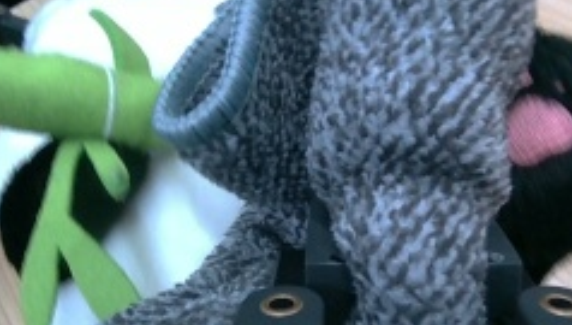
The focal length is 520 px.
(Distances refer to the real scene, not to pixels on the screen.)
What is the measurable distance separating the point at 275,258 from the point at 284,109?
2.8 cm

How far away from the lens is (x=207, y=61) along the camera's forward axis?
104 mm

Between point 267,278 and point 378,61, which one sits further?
point 267,278

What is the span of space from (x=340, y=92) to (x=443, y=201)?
0.02m

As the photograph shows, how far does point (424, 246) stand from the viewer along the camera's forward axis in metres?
0.07

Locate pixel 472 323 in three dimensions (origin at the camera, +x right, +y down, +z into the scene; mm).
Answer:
(25, 21, 65)

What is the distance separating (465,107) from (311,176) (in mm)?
26

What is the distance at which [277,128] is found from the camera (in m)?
0.10

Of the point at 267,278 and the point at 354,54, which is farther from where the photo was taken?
the point at 267,278

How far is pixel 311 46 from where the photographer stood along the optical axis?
9.1 cm

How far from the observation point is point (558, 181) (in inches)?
3.75

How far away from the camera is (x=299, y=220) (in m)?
0.10

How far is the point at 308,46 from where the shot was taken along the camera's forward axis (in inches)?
3.57

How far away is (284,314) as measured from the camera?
0.227 feet

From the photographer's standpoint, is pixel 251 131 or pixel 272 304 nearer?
pixel 272 304

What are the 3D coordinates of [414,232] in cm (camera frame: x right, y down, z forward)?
(1.7, 0.9, 6.8)

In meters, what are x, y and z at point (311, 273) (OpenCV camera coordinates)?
(0.004, 0.016, 0.076)

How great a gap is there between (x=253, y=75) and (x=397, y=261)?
4.1 centimetres

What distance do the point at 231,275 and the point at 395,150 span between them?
0.04 m

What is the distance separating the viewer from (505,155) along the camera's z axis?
7.3 cm

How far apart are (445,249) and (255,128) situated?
0.04 metres
